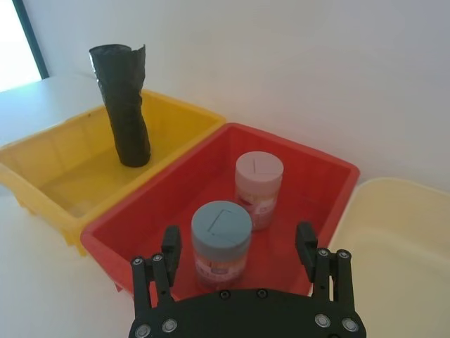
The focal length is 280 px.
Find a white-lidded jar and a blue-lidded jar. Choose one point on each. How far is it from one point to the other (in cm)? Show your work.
White-lidded jar: pixel (259, 186), depth ≈ 27.4 cm
Blue-lidded jar: pixel (221, 242), depth ≈ 21.1 cm
Gap across the image ≈ 5.2 cm
Depth gap = 27.4 - 21.1 = 6.3 cm
Straight-line distance = √(gap across the image² + depth gap²) = √(5.2² + 6.3²) = 8.2 cm
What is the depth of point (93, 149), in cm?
41.0
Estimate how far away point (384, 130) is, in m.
0.34
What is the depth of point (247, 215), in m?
0.23
